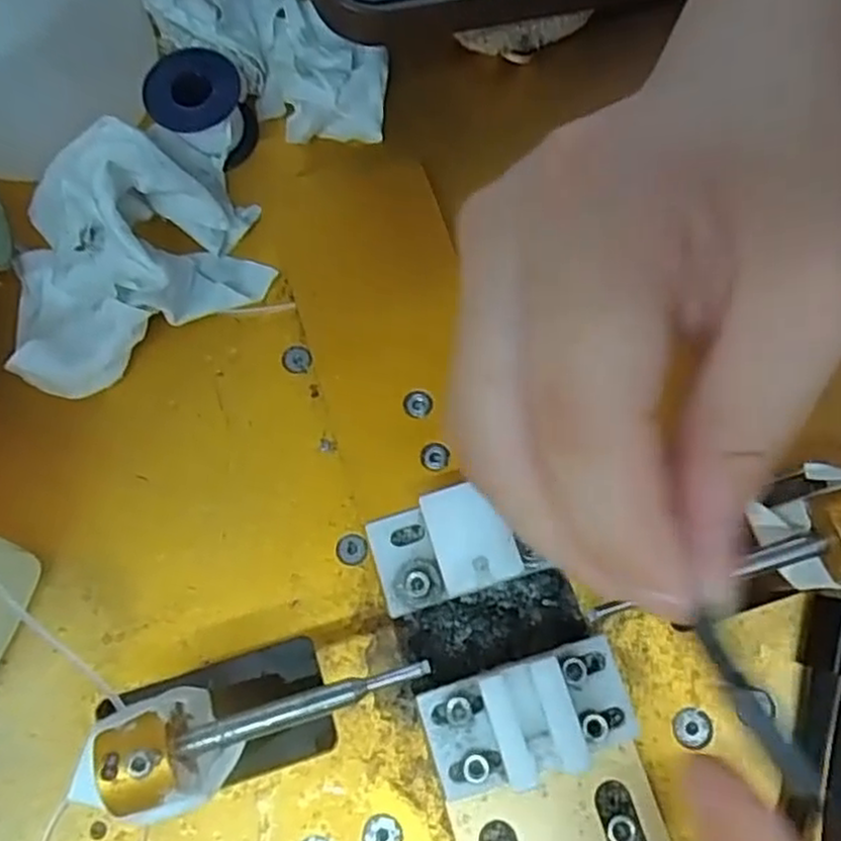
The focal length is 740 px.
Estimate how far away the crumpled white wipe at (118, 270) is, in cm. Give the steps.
Opposite edges: (104, 116), (102, 390)
Physical size ≈ 8.0 cm
Apparent size = √((104 - 102)² + (390 - 116)²) = 274 px
Depth = focal length × physical size / apparent size = 740 × 8.0 / 274 = 21.6 cm
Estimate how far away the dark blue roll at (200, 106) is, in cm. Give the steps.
Opposite edges: (151, 68), (258, 141)
Physical size ≈ 4.1 cm
Apparent size = √((258 - 151)² + (141 - 68)²) = 130 px
Depth = focal length × physical size / apparent size = 740 × 4.1 / 130 = 23.3 cm
